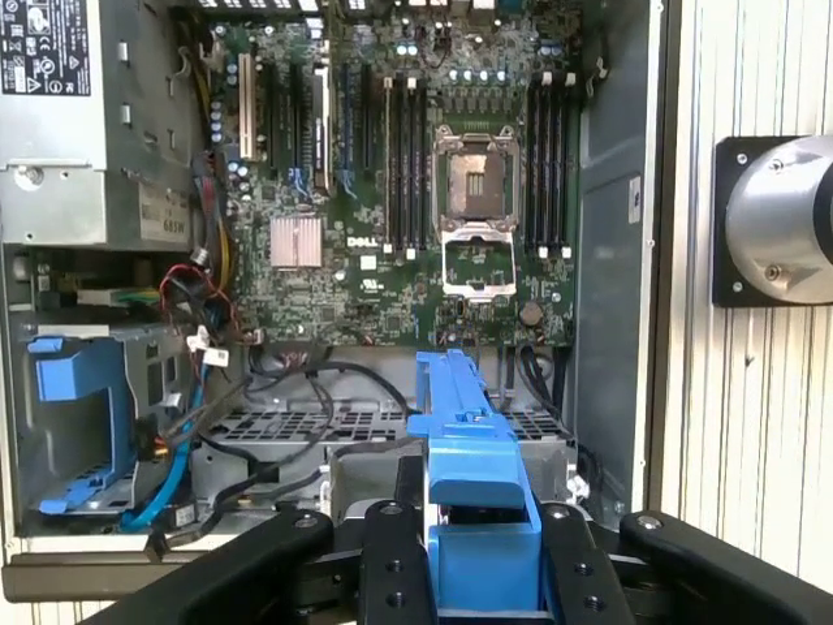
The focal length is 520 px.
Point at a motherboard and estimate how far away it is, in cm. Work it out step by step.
Pixel: (395, 139)
Edges: (223, 173), (577, 173)
Size in the image = 577 - 223 = 354 px
Actual size ~ 31.6 cm
Depth = focal length * actual size / size in the image = 520 * 31.6 / 354 = 46.4 cm
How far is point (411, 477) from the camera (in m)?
0.130
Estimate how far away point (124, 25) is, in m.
0.328
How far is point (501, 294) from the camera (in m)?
0.471
